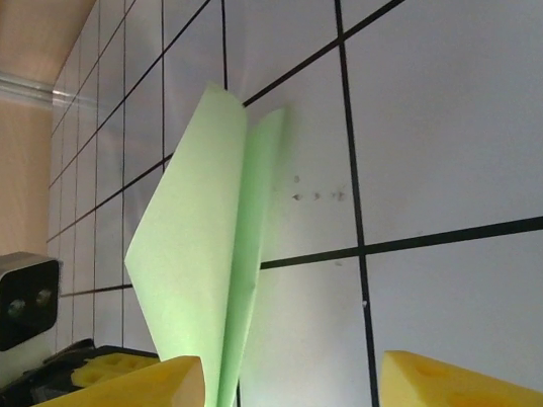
[request] Does the direction the gripper faces take it within 1.4 in of the green paper at (194, 252)? Write 1 for yes and 0 for no.
[reply] 0
[request] I need the approach-axis distance from the fingertips to the green paper at (194, 252). Roughly is fine.
[reply] 4 in.
